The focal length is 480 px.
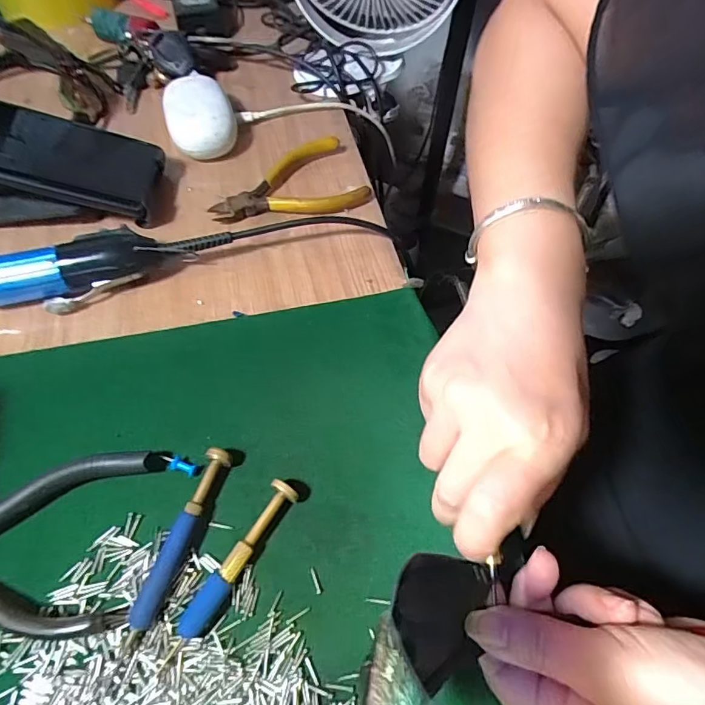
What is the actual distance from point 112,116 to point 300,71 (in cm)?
18.2

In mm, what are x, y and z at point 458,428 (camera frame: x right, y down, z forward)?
(45, 32, 202)

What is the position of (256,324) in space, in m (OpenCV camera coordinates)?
(-0.063, -0.019, 0.314)

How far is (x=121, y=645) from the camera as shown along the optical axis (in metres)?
0.217

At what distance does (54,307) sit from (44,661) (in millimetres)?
203

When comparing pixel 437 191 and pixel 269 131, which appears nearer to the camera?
pixel 269 131

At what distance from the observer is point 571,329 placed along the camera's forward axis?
0.665ft

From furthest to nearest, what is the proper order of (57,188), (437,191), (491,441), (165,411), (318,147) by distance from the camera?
(437,191)
(318,147)
(57,188)
(165,411)
(491,441)

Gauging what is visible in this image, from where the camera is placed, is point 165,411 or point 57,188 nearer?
point 165,411

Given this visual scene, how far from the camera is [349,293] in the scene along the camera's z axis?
12.99 inches

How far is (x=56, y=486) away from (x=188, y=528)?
0.075 meters

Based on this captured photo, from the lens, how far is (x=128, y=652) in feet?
0.708

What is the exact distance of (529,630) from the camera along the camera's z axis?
7.48 inches

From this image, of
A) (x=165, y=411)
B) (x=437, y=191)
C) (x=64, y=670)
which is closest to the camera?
(x=64, y=670)

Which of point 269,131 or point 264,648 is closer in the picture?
point 264,648

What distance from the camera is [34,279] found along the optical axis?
0.999ft

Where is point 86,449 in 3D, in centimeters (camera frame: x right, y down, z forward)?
(-15.1, 5.5, 27.2)

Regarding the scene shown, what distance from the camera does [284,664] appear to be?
0.704 ft

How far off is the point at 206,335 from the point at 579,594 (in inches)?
9.68

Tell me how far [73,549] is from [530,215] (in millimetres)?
279

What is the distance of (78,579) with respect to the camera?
233mm

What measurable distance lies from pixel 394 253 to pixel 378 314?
2.24 inches

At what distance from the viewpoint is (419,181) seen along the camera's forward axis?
1353 mm
